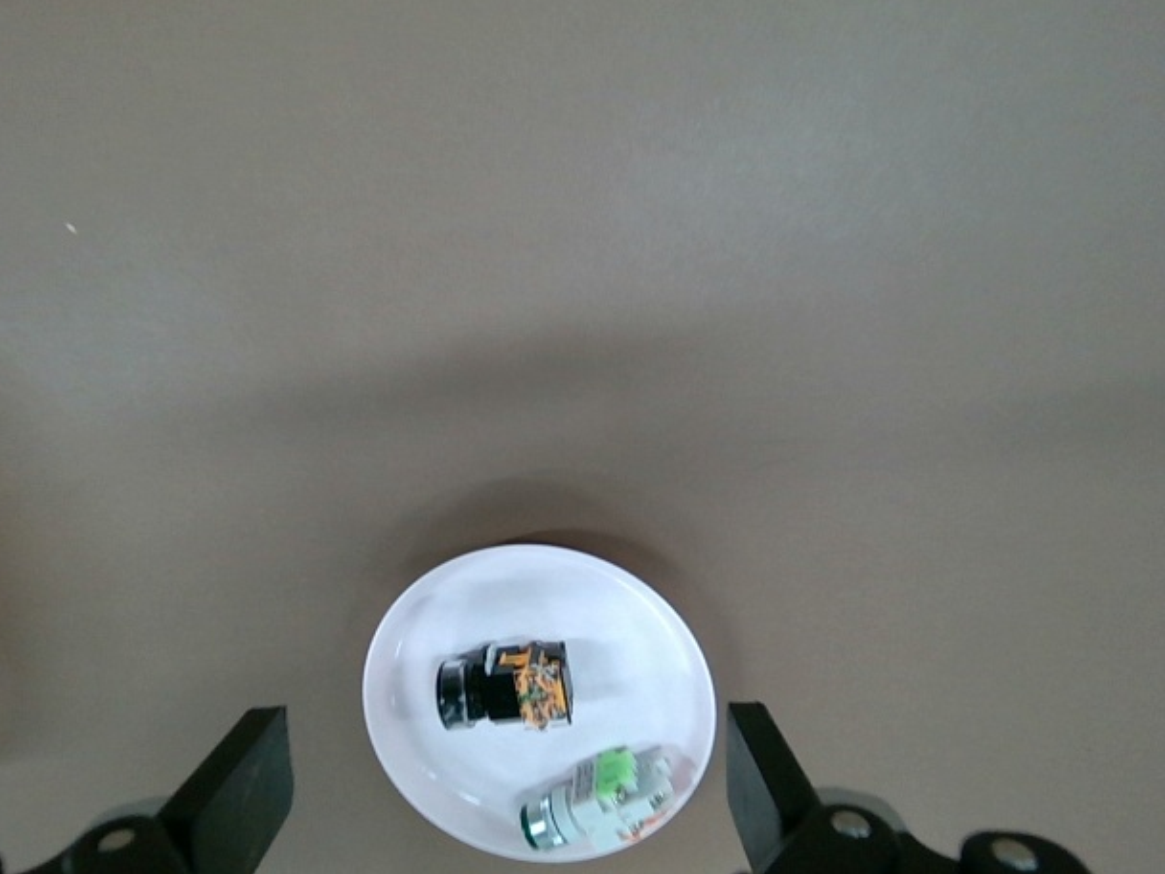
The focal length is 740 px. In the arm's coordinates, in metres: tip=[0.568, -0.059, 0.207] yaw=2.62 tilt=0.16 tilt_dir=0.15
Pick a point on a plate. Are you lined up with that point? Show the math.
Plate: pixel (642, 689)
Going straight down, the gripper lands at: (584, 474)
Error right in the picture ~ 0.030 m
Error up in the picture ~ -0.116 m
Picture right, in the arm's axes = (cos(yaw), sin(yaw)) = (cos(2.62), sin(2.62)) = (-0.867, 0.498)
Picture up, in the arm's axes = (-sin(yaw), cos(yaw)) = (-0.498, -0.867)
Move = error right * picture right + error up * picture up = 0.030 * (-0.867, 0.498) + (-0.116) * (-0.498, -0.867) = (0.032, 0.116) m
Goal = tip + move = (0.568, -0.059) + (0.032, 0.116) = (0.600, 0.057) m
Distance to move = sqrt(0.032**2 + 0.116**2) = 0.120 m
Lined up (within 0.02 m)? 0.120 >= 0.02, so no
